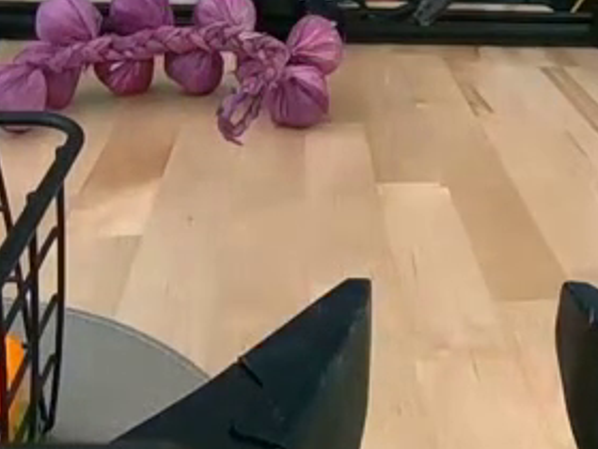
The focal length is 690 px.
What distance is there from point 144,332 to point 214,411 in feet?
1.010

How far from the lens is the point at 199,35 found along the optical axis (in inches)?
24.30

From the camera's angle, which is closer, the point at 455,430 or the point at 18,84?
the point at 455,430

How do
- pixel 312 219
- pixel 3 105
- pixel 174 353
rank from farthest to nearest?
pixel 3 105 > pixel 312 219 > pixel 174 353

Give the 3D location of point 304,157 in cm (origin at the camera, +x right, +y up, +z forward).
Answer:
(0.6, 5.2, 53.9)

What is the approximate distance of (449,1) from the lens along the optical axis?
0.803m

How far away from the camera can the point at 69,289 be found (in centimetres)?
40.0

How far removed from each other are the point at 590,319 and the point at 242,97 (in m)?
0.472

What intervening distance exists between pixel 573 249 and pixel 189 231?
0.799 feet

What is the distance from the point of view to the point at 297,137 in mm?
571

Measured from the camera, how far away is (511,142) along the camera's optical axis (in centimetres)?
56.2

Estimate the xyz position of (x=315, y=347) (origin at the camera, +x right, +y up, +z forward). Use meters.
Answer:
(0.002, -0.014, 0.081)

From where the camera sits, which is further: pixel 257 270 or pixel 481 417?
pixel 257 270

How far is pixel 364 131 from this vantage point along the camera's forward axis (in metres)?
0.579

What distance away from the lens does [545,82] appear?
69.2cm

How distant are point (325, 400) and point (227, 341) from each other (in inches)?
11.38

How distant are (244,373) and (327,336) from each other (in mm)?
13

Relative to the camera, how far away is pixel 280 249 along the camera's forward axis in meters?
0.429

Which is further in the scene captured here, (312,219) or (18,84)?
(18,84)

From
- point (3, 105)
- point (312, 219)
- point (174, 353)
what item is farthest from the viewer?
point (3, 105)

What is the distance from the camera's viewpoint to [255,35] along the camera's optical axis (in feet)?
1.969

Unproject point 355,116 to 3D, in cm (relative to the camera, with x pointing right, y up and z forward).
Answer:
(5.2, 9.6, 61.2)

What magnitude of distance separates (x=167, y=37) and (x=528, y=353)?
0.424 m
